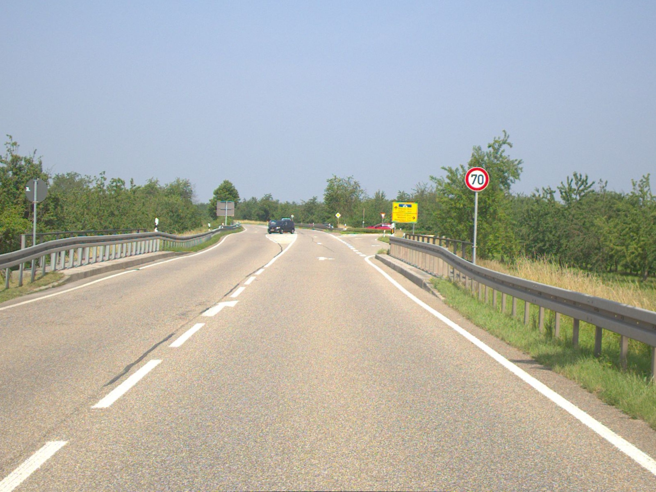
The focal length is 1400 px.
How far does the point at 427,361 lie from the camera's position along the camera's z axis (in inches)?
623

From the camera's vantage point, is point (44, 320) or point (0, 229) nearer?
point (44, 320)

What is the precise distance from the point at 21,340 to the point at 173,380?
4.97 m

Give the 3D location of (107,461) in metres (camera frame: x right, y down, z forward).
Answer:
(-1.41, 1.37, 8.99)

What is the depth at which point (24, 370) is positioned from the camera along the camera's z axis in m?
14.2

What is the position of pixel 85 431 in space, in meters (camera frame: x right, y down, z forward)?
(-1.77, 1.34, 10.24)

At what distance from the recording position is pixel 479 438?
33.2 ft

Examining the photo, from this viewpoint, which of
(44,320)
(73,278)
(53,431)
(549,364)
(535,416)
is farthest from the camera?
(73,278)

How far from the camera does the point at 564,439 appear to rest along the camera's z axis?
10.1 metres

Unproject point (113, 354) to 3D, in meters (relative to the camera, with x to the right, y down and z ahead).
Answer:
(-2.48, 1.25, 16.22)

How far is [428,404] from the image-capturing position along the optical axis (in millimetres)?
12058

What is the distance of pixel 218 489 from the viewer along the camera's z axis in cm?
805

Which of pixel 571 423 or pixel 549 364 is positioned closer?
pixel 571 423

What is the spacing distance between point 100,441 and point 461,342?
367 inches

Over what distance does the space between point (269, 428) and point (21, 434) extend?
1.81 metres

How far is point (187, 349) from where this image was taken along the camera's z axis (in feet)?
55.9

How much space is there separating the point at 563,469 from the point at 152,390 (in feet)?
16.3

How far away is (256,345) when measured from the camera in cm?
1787

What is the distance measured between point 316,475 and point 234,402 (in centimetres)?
362

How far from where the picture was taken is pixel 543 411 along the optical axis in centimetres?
1167

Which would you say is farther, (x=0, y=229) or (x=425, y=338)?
(x=0, y=229)

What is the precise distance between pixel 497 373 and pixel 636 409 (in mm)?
3121

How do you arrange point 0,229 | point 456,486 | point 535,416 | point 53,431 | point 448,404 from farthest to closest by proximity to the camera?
1. point 0,229
2. point 448,404
3. point 535,416
4. point 53,431
5. point 456,486
